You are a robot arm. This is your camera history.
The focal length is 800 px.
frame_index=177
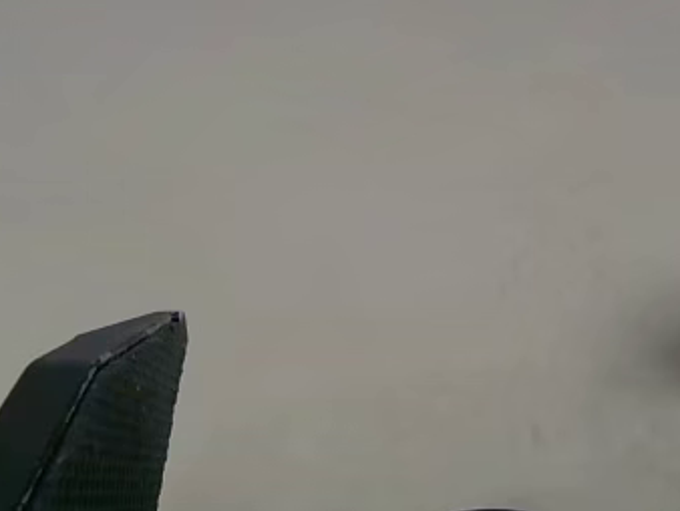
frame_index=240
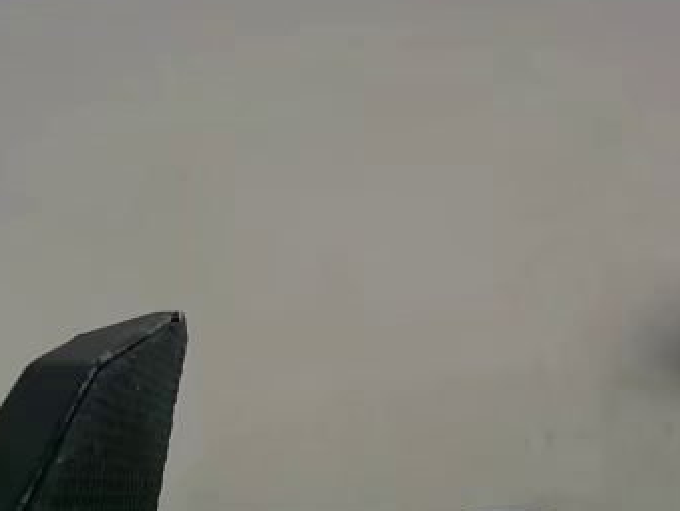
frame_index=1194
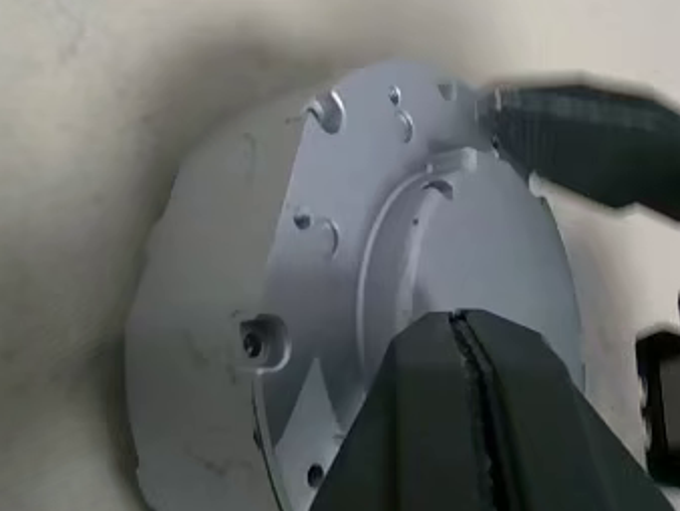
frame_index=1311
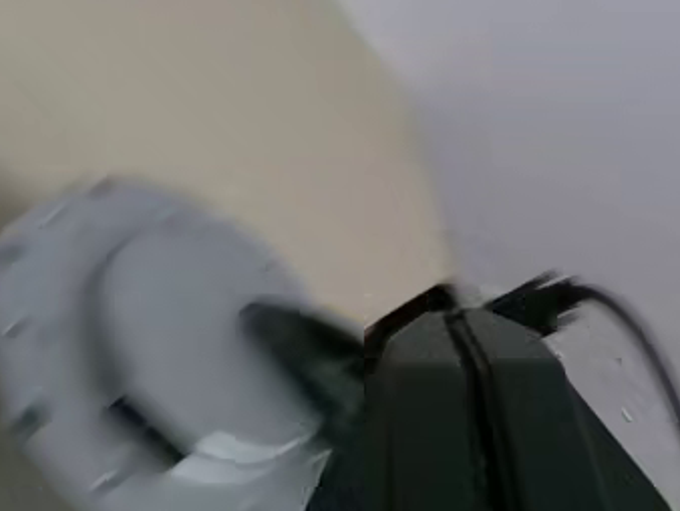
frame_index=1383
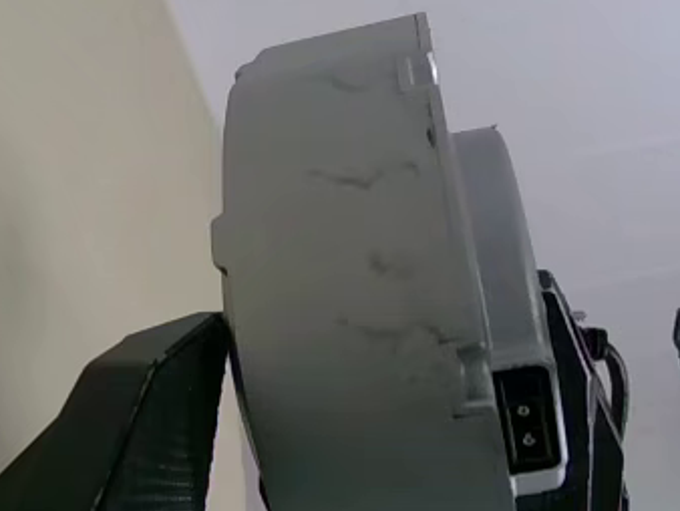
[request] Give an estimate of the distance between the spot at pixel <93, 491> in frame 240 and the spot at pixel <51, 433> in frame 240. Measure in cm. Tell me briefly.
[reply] Somewhere around 0.8 cm.
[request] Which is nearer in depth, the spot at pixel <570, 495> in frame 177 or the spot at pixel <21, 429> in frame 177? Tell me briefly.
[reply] Should be the spot at pixel <21, 429> in frame 177.
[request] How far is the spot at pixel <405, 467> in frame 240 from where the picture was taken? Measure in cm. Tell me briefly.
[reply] 22.2 cm or so.
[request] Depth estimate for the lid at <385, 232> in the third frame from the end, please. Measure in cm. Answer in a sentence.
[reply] It's about 11.5 cm away.
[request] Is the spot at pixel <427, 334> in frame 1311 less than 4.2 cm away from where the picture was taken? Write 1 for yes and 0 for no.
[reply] 0
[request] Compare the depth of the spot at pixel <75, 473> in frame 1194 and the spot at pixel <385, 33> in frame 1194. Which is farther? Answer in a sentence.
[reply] That's the spot at pixel <385, 33> in frame 1194.
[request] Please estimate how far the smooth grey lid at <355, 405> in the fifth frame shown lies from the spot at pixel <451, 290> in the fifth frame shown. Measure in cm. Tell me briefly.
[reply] About 1.6 cm, straight-line.
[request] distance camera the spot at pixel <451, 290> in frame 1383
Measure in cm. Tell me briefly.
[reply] 8.6 cm.
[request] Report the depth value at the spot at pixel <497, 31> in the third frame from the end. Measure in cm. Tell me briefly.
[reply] About 23.0 cm.
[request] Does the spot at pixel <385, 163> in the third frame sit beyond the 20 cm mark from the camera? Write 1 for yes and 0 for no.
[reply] 0
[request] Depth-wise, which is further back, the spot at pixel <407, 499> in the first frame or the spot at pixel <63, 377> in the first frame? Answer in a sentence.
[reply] The spot at pixel <407, 499> in the first frame is more distant.
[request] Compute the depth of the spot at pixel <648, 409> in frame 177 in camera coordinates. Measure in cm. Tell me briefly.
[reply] Approximately 23.1 cm.
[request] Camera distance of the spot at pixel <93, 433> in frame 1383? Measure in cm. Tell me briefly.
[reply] Depth: 7.1 cm.
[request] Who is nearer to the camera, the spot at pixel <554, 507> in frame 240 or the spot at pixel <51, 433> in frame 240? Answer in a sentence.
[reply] I'd say the spot at pixel <51, 433> in frame 240.
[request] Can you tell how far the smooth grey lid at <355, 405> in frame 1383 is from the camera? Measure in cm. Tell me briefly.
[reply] Somewhere near 8.7 cm.
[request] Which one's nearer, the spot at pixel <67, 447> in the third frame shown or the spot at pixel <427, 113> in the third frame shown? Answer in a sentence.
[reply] That's the spot at pixel <67, 447> in the third frame shown.
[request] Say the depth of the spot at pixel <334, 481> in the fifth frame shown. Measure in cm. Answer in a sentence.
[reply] The spot at pixel <334, 481> in the fifth frame shown sits about 9.0 cm away.
